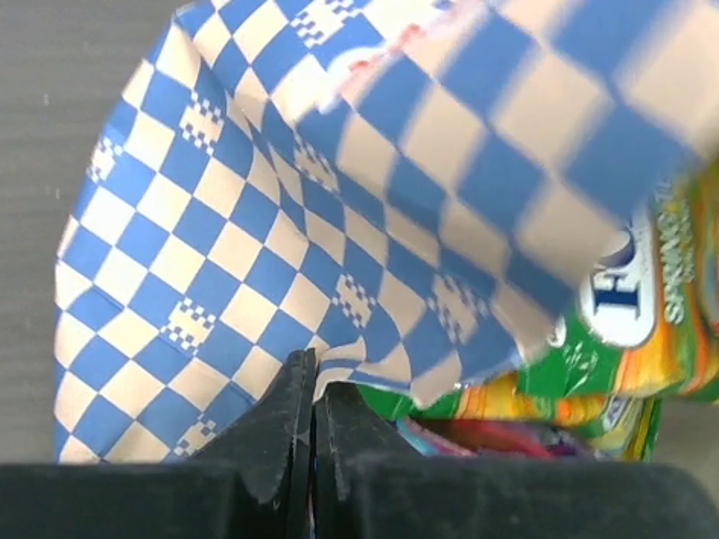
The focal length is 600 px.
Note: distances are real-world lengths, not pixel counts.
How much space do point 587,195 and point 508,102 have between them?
2.0 centimetres

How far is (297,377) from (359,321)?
0.098 ft

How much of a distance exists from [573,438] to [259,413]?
0.658ft

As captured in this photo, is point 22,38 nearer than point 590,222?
No

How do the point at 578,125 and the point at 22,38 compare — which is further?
the point at 22,38

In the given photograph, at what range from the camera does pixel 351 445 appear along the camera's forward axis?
0.09m

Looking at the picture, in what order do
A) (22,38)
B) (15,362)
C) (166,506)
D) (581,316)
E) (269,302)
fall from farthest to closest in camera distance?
(22,38), (15,362), (581,316), (269,302), (166,506)

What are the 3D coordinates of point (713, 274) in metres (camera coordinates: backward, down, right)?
(-0.248, 0.002, 0.142)

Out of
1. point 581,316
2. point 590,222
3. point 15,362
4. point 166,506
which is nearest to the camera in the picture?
point 166,506

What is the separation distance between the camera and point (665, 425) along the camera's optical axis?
358mm

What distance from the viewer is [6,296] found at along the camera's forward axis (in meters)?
0.30

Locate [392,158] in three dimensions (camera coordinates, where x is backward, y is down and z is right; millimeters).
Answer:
(-114, -21, 6)

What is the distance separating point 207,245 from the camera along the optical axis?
6.39 inches

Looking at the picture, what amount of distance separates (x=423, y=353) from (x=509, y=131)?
5.3cm

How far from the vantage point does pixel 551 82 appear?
96mm

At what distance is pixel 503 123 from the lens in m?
0.10

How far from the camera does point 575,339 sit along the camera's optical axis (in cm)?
21.7

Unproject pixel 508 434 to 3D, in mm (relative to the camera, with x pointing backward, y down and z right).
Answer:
(-252, 70, 63)

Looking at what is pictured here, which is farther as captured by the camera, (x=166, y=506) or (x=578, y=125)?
(x=578, y=125)

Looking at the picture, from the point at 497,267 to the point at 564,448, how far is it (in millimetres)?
182

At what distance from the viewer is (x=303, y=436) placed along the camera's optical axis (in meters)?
0.10

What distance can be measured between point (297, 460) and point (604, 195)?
0.06m

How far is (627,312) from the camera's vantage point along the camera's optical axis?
0.22 metres
